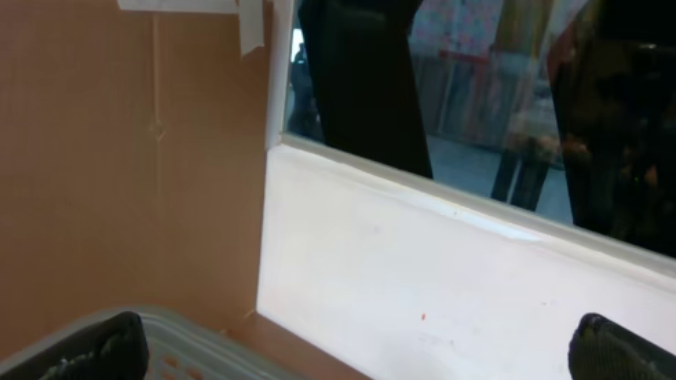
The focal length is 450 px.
(1) What's the range from the camera to the point at (x=214, y=57)?
a) 91 cm
b) 64 cm
c) 45 cm
Solution: b) 64 cm
(2) Report the point-to-point distance between the point at (x=214, y=57) and the point at (x=94, y=192).
a) 38 cm
b) 16 cm
c) 24 cm
d) 59 cm
Solution: c) 24 cm
(3) The point at (x=565, y=298) is how far from the camera?
a) 264 cm
b) 124 cm
c) 59 cm
Solution: c) 59 cm
(4) i need the depth for the point at (x=388, y=288)
a) 74 cm
b) 52 cm
c) 153 cm
d) 107 cm
Solution: a) 74 cm
(5) Camera distance of the point at (x=123, y=73)?
a) 17 cm
b) 37 cm
c) 25 cm
d) 54 cm
Solution: d) 54 cm
(6) How far is the point at (x=94, y=192) from where the picture was taken?
a) 56 cm
b) 114 cm
Solution: a) 56 cm
(7) What distance is the point at (x=176, y=13) from the camera at?
a) 26 cm
b) 123 cm
c) 57 cm
Solution: c) 57 cm
